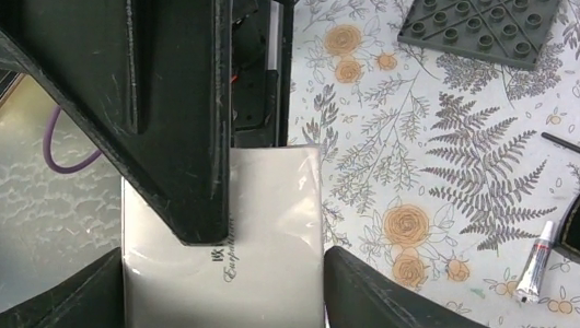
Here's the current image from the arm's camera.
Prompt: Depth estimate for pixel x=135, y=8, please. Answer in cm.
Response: Around 11.3 cm.

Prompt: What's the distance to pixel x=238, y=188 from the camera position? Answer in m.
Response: 0.129 m.

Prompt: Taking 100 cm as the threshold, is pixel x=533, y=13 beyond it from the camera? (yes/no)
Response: No

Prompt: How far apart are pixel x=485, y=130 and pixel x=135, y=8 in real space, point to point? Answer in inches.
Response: Approximately 16.1 in.

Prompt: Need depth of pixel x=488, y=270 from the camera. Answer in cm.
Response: Close to 41.2 cm.

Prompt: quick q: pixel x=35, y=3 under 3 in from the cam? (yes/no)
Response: No

